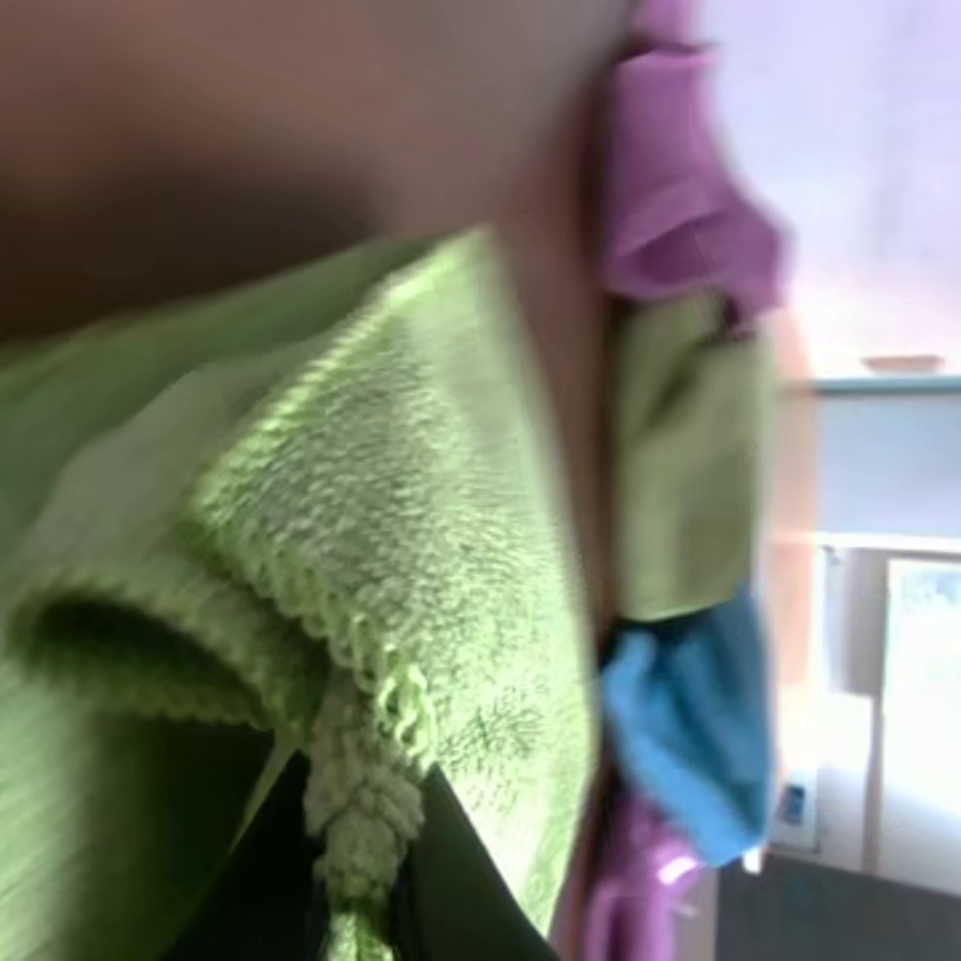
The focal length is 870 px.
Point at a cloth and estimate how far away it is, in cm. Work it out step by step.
Location: (687, 668)
Opposite edges: (678, 618), (702, 858)
Size in the image = sqrt((702 - 678)^2 + (858 - 618)^2) = 241 px
True size: about 11.4 cm
Depth = focal length * true size / size in the image = 870 * 11.4 / 241 = 41.2 cm
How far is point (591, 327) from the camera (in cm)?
36.3
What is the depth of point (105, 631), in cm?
10.3
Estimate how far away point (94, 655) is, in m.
0.103
